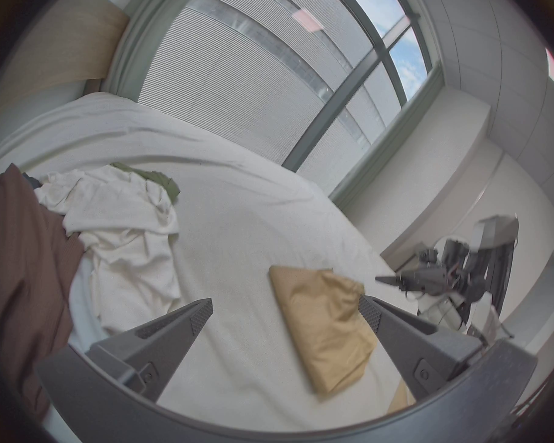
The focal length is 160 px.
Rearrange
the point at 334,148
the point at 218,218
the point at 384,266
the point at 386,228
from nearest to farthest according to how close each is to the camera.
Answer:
the point at 218,218
the point at 384,266
the point at 334,148
the point at 386,228

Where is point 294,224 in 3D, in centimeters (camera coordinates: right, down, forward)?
(6.5, 1.2, 56.6)

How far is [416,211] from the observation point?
1472mm

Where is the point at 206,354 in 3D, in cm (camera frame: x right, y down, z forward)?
(-8.9, 16.6, 14.9)

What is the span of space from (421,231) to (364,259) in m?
1.924

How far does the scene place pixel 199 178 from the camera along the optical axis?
0.425 meters

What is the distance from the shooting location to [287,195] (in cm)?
76.2

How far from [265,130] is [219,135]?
1.235ft

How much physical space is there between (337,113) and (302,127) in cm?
34.5

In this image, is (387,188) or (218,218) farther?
(387,188)

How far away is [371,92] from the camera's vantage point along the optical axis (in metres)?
1.108

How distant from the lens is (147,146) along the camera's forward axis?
366mm

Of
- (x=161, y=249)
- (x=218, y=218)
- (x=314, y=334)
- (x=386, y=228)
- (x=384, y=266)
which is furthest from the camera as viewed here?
(x=386, y=228)

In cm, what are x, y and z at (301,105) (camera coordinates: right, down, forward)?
(20.7, -99.2, 114.3)

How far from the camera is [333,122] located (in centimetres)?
124.6

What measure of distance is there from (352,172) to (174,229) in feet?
6.174

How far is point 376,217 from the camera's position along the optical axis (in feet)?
5.893

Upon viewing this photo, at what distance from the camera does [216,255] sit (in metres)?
0.277

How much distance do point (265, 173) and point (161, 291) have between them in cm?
77.8

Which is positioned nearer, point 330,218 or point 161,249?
point 161,249

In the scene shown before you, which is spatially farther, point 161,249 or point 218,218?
point 218,218

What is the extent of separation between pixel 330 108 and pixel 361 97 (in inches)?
14.17

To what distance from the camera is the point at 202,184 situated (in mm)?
413
